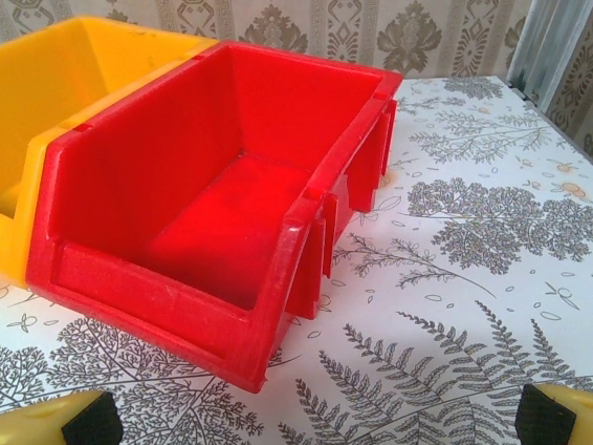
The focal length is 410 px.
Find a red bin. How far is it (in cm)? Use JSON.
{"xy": [196, 207], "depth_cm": 26.3}
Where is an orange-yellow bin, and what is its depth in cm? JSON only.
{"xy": [42, 83], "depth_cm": 27.2}
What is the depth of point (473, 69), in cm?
44.8
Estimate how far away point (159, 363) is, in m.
0.189
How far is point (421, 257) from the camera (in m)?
0.240
